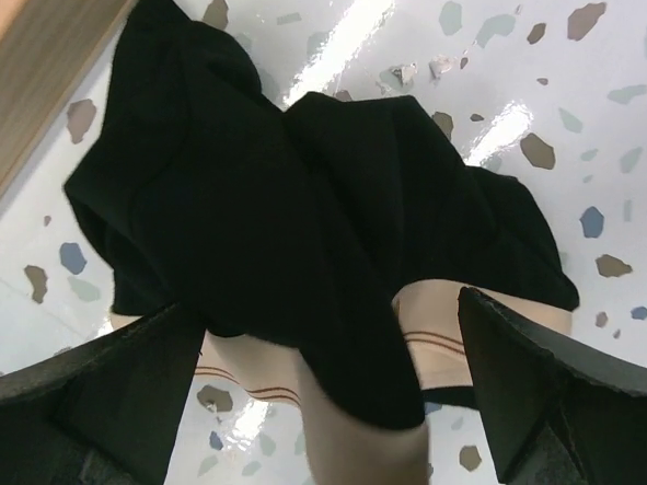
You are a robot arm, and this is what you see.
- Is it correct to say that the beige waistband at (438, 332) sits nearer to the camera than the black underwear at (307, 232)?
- no
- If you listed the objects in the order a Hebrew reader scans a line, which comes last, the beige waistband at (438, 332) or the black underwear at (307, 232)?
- the black underwear
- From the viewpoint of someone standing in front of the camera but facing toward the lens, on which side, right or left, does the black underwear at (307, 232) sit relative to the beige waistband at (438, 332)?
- right
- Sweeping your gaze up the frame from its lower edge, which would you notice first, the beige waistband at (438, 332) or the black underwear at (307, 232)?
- the beige waistband
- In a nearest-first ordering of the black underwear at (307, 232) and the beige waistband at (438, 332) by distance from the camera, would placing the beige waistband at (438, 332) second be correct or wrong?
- correct
